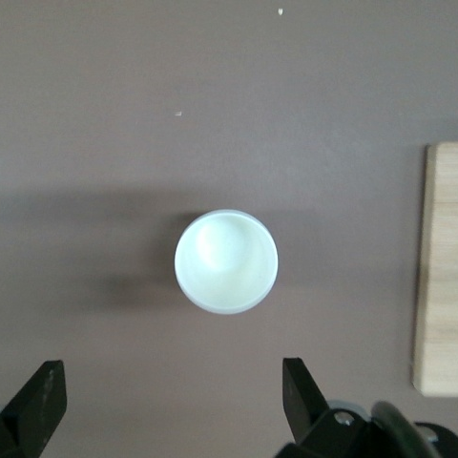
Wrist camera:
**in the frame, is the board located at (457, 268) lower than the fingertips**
No.

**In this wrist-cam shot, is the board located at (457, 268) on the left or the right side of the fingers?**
Looks like right.

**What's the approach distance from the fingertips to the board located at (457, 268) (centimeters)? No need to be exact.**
The board located at (457, 268) is 17 cm ahead.

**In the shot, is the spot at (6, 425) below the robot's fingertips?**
Yes.

